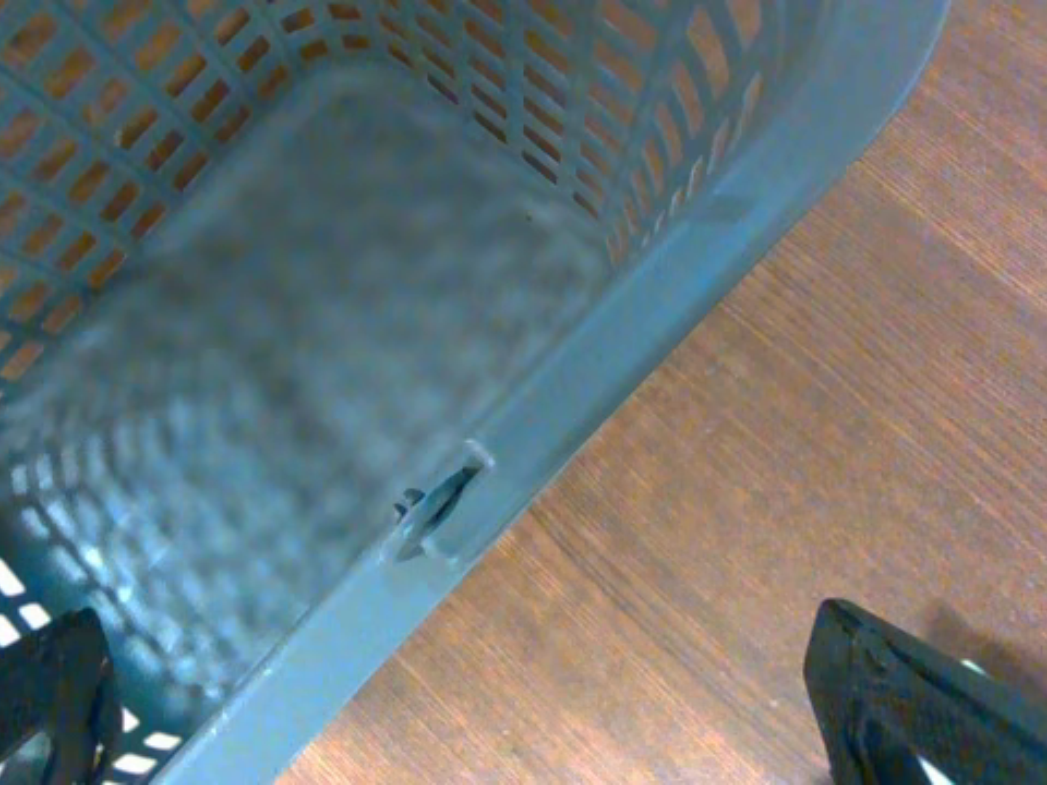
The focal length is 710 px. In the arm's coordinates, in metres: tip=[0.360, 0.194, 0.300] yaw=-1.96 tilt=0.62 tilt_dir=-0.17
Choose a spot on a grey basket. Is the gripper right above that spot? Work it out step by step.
Grey basket: at (18, 145)
Where the gripper would land: (547, 537)
Error right in the image ≈ -0.221 m
Error up in the image ≈ 0.170 m
Image right, in the arm's axes = (cos(yaw), sin(yaw)) = (cos(-1.96), sin(-1.96)) = (-0.379, -0.925)
Image up, in the arm's axes = (-sin(yaw), cos(yaw)) = (0.925, -0.379)
Move = error right * image right + error up * image up = -0.221 * (-0.379, -0.925) + 0.170 * (0.925, -0.379) = (0.241, 0.140) m
Goal = tip + move = (0.360, 0.194) + (0.241, 0.140) = (0.601, 0.334) m
Distance to move = sqrt(0.241^2 + 0.140^2) = 0.279 m
Lined up (within 0.02 m)? 0.279 >= 0.02, so no
